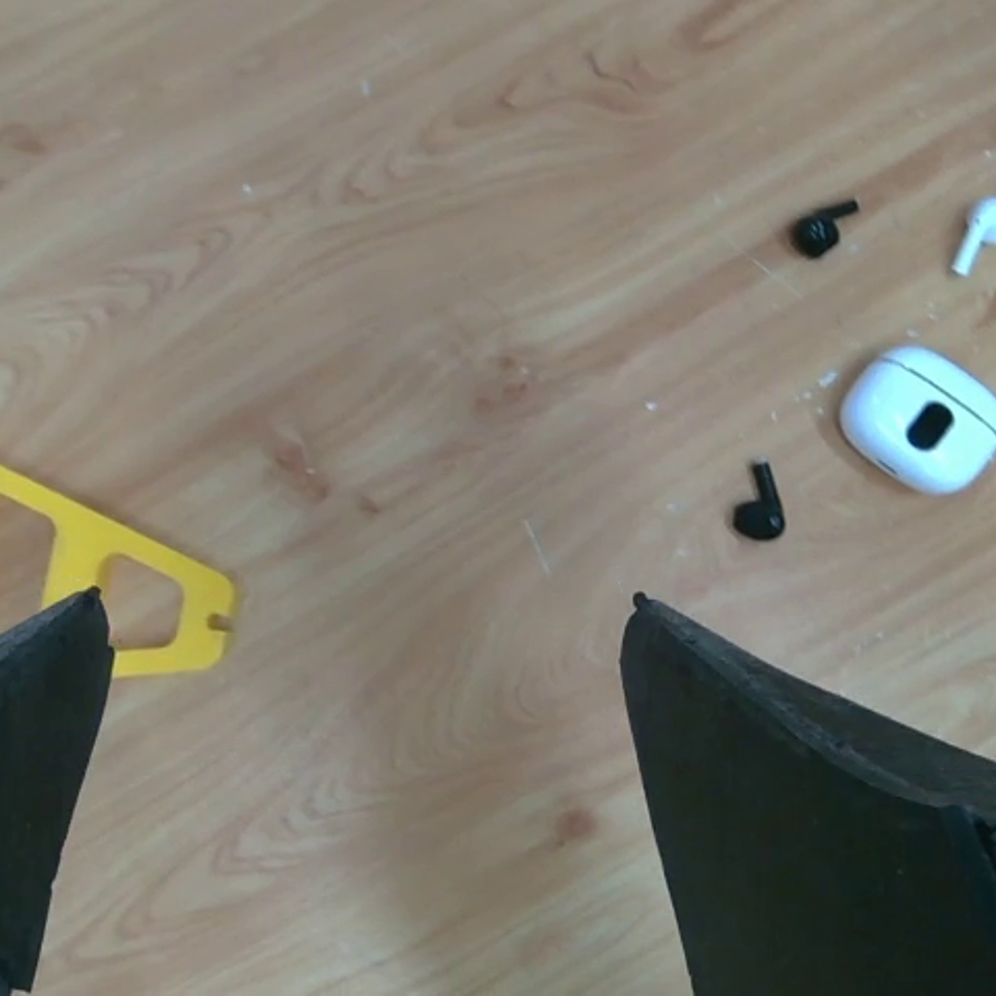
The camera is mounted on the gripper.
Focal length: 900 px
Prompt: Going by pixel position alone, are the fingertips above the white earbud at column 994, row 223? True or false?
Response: False.

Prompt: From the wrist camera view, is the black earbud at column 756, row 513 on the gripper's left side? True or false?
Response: False.

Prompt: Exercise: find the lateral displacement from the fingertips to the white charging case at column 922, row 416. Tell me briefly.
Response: 20.0 cm right.

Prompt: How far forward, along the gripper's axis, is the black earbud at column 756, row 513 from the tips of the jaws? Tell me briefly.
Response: Around 12.9 cm forward.

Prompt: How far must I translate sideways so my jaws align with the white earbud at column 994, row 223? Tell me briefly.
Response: Best guess: 24.1 cm right.

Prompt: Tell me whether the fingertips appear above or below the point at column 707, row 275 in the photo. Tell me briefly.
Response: In the photo, the fingertips are below the point at column 707, row 275.

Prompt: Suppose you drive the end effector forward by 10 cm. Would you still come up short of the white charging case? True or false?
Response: True.

